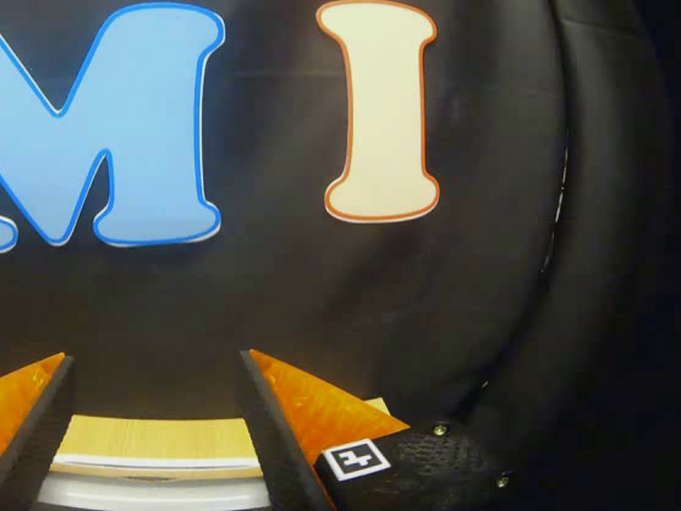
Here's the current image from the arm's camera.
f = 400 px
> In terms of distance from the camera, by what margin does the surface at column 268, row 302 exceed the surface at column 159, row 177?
14.5 centimetres.
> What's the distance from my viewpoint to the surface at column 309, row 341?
56.8 centimetres.
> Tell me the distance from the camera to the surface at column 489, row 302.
69.1 centimetres.
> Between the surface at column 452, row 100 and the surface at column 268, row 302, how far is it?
40.0 centimetres.
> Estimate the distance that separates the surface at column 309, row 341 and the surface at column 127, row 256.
30.2 centimetres.
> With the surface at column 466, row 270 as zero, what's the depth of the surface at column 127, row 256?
-26.3 centimetres.
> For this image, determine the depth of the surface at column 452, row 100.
51.1 centimetres.
